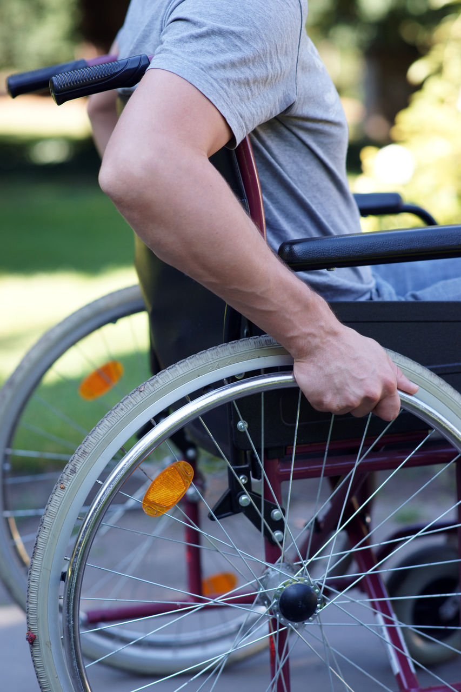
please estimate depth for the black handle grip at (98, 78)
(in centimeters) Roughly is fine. Somewhere near 110cm.
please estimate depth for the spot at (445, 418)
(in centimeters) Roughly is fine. Somewhere near 116cm.
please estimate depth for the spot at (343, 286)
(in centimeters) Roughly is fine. Somewhere near 126cm.
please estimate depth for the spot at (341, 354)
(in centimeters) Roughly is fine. Somewhere near 111cm.
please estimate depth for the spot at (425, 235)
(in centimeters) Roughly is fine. Somewhere near 114cm.
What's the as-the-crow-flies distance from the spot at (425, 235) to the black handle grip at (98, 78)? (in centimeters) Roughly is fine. About 38cm.
